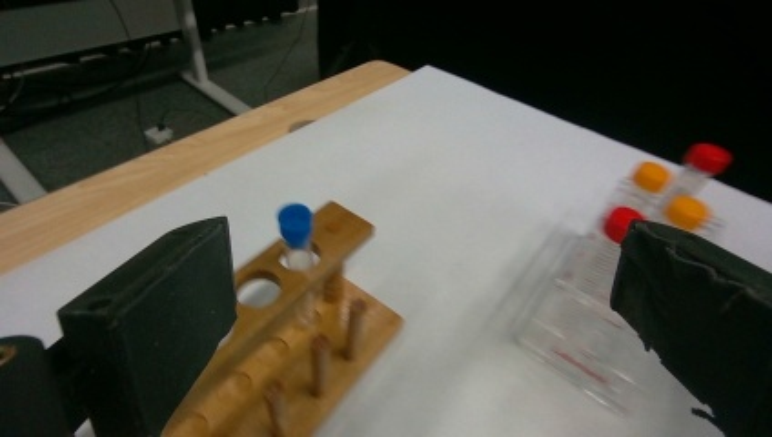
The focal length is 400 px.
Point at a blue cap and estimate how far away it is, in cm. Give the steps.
Pixel: (295, 217)
Endpoints: (295, 204), (295, 248)
Span in pixels = 248 - 204 = 44 px
Real span ≈ 2.1 cm
Depth = focal length · real span / span in pixels = 400 · 2.1 / 44 = 19.1 cm
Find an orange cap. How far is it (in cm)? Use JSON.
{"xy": [687, 213], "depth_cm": 22.5}
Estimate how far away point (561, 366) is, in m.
0.271
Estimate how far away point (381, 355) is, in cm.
27.1
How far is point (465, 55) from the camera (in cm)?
110.3
